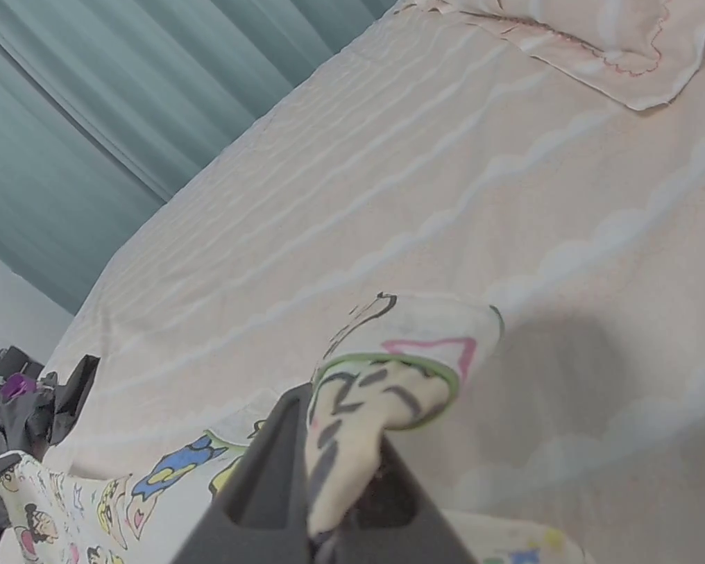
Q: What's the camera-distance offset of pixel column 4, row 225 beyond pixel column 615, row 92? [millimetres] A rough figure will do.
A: Pixel column 4, row 225 is 1442 millimeters farther back.
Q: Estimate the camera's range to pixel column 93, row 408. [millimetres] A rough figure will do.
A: It's roughly 437 millimeters from the lens.
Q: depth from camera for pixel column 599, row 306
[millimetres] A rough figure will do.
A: I'd say 133 millimeters.
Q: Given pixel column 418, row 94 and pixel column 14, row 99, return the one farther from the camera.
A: My answer is pixel column 14, row 99.
